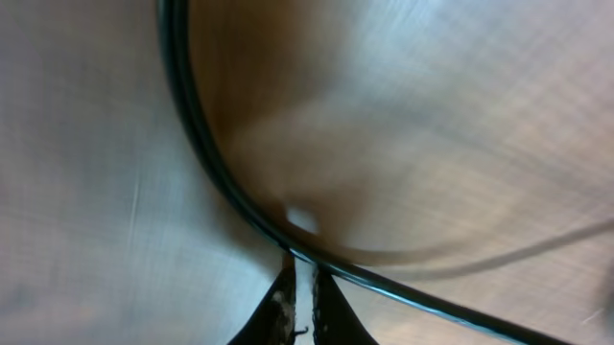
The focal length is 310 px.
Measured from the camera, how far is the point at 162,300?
9.6cm

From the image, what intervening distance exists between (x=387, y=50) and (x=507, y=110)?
3.3cm

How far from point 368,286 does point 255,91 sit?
68 millimetres

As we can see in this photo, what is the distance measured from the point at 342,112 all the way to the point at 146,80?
42 millimetres

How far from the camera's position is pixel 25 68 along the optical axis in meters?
0.06

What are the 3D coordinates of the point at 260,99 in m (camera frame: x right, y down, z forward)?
(-0.010, -0.016, 0.068)

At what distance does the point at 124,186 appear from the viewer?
0.250 ft

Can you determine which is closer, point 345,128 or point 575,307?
point 345,128

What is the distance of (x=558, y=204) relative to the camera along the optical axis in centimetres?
8.7

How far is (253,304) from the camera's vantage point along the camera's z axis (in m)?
0.10

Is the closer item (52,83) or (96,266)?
(52,83)

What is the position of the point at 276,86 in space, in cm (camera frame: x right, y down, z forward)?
(-0.7, -1.9, 6.7)

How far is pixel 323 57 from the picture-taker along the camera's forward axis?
6.4 cm

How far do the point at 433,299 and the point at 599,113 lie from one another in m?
0.07

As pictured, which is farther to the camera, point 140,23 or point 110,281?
point 110,281

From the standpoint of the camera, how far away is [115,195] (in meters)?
0.08

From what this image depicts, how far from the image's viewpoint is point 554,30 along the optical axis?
2.53 inches
